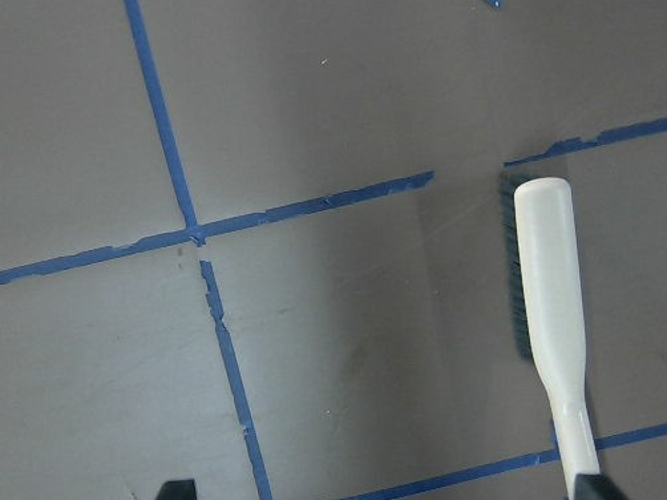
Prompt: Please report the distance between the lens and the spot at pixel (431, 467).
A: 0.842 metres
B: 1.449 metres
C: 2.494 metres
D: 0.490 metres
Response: D

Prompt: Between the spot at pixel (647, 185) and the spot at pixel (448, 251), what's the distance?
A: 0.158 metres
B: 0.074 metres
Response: A

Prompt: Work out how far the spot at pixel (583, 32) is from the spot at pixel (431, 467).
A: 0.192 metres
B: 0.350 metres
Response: B

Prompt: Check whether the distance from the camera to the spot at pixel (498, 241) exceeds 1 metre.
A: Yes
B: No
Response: B

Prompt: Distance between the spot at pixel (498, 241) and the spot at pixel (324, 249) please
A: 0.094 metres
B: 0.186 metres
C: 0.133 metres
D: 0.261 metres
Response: C

